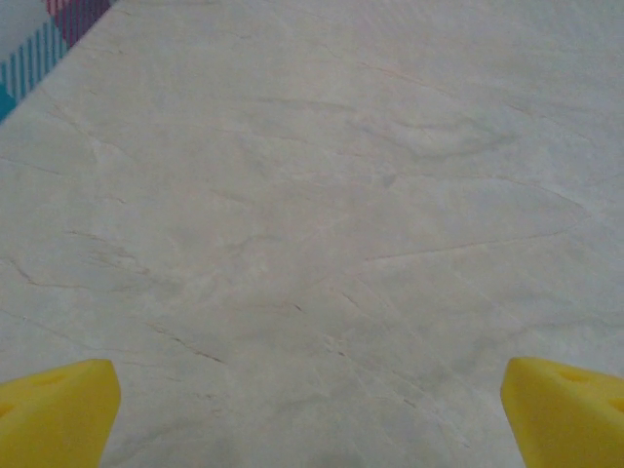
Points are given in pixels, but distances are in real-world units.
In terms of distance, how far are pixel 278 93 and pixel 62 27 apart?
26.7 centimetres

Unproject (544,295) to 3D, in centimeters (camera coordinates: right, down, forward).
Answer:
(10.7, 2.7, 17.1)

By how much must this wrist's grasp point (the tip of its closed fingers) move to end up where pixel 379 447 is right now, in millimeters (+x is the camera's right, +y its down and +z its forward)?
(26, 43, 48)

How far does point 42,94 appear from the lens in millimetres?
268

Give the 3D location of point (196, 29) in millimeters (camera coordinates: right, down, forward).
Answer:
(-89, -167, 308)

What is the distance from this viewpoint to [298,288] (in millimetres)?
178

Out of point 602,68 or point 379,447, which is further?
point 602,68

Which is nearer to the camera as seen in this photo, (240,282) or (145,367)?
(145,367)

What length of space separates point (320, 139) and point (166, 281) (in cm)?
12.0

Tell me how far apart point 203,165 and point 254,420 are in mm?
142

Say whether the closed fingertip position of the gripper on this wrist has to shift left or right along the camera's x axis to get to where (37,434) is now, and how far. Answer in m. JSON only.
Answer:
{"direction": "left", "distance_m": 0.049}

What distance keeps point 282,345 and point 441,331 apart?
6.9 centimetres

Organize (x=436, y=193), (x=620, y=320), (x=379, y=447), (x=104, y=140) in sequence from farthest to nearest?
1. (x=104, y=140)
2. (x=436, y=193)
3. (x=620, y=320)
4. (x=379, y=447)

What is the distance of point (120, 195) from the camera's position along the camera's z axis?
0.21 meters

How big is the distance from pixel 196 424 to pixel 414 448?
8.3 centimetres

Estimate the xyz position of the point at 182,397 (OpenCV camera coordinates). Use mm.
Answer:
(-50, 65, 153)

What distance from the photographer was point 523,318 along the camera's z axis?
165mm

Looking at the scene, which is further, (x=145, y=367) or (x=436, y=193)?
(x=436, y=193)

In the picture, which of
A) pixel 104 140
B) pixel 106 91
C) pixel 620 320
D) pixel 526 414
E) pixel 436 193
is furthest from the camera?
pixel 106 91

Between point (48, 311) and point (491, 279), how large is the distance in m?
0.21

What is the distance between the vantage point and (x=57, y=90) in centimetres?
27.0

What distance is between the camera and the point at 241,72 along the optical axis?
0.893ft

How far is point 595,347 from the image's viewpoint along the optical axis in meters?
0.16

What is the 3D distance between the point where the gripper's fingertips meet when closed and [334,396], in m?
0.07

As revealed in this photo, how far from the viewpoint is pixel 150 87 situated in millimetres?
268

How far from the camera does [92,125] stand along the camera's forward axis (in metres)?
0.25

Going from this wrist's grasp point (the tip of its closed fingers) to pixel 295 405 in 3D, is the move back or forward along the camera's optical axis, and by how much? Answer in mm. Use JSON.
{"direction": "forward", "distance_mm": 58}
